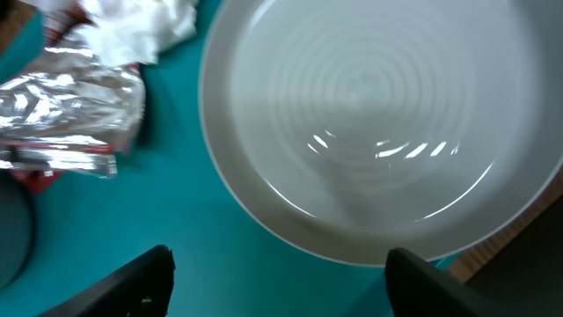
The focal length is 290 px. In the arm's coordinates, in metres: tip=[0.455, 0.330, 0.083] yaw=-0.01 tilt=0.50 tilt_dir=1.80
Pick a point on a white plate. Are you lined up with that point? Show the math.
White plate: at (382, 102)
Where the gripper would land: (295, 223)
Gap right in the picture ~ 0.051 m
Gap up in the picture ~ 0.072 m
Picture right, in the arm's axes = (cos(yaw), sin(yaw)) = (cos(-0.01), sin(-0.01)) = (1.000, -0.010)
Picture up, in the arm's axes = (-sin(yaw), cos(yaw)) = (0.010, 1.000)
Move = gap right * picture right + gap up * picture up = 0.051 * (1.000, -0.010) + 0.072 * (0.010, 1.000) = (0.052, 0.071) m
Goal = tip + move = (0.455, 0.330) + (0.052, 0.071) = (0.507, 0.401) m
Distance to move = sqrt(0.052**2 + 0.071**2) = 0.088 m
Lined up (within 0.02 m)? 0.088 >= 0.02, so no
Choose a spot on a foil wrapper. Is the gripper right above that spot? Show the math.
Foil wrapper: at (73, 100)
Where the gripper would land: (295, 223)
Gap right in the picture ~ -0.137 m
Gap up in the picture ~ 0.075 m
Picture right, in the arm's axes = (cos(yaw), sin(yaw)) = (cos(-0.01), sin(-0.01)) = (1.000, -0.010)
Picture up, in the arm's axes = (-sin(yaw), cos(yaw)) = (0.010, 1.000)
Move = gap right * picture right + gap up * picture up = -0.137 * (1.000, -0.010) + 0.075 * (0.010, 1.000) = (-0.136, 0.076) m
Goal = tip + move = (0.455, 0.330) + (-0.136, 0.076) = (0.319, 0.406) m
Distance to move = sqrt((-0.136)**2 + 0.076**2) = 0.156 m
Lined up (within 0.02 m)? 0.156 >= 0.02, so no
